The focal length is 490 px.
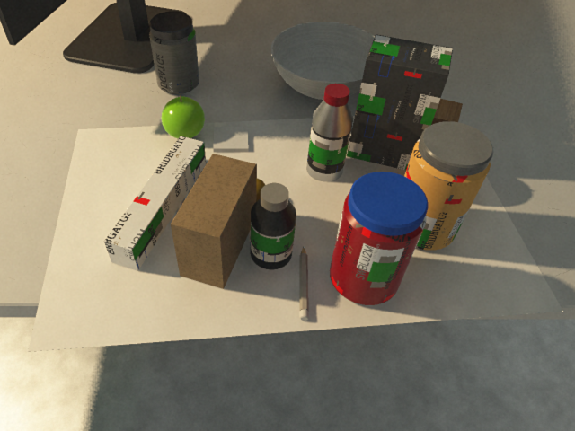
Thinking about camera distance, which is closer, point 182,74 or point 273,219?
point 273,219

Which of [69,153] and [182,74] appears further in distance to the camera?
[182,74]

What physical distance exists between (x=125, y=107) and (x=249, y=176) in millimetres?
337

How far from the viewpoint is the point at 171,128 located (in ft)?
2.265

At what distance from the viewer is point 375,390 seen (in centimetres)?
113.1

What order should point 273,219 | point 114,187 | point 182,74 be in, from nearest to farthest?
point 273,219
point 114,187
point 182,74

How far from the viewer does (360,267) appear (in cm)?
50.4

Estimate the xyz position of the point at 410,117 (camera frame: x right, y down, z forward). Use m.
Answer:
(0.156, -0.126, 0.642)

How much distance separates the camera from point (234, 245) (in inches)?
21.93

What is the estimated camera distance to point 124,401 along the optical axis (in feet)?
3.505

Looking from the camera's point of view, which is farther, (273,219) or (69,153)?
(69,153)

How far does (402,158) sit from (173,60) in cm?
37.2

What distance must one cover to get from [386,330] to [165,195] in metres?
0.813

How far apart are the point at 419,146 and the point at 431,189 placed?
0.048 meters

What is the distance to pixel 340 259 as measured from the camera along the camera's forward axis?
0.526 metres

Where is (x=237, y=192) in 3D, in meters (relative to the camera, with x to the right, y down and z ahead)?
(-0.054, -0.025, 0.528)

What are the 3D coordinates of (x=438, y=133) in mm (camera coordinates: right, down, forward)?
(162, -88, 541)

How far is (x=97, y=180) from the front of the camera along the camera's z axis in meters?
0.659

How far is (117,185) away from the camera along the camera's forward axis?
25.78 inches

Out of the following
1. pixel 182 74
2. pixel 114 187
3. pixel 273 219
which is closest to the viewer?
pixel 273 219

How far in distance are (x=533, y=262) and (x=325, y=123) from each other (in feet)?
0.984

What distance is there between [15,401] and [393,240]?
3.255ft

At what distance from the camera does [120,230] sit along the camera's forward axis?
551 millimetres
